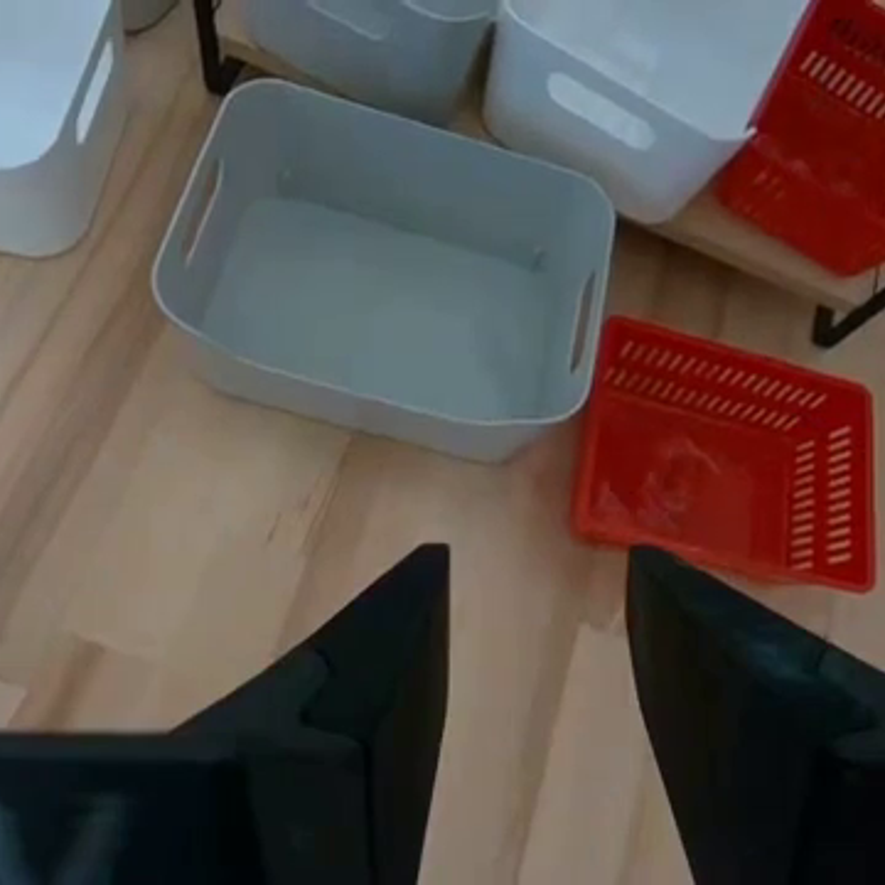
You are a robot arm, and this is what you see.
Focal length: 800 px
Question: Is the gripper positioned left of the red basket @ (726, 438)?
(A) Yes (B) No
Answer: A

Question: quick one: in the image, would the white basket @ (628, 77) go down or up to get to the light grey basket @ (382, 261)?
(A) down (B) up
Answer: A

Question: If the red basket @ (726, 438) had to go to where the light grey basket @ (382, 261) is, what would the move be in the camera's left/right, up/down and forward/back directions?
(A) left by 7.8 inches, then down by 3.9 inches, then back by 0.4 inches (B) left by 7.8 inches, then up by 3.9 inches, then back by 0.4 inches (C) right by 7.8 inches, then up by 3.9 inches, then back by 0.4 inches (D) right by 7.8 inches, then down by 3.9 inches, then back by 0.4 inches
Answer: B

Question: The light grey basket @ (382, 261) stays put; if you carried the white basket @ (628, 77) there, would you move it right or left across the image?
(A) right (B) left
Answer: B

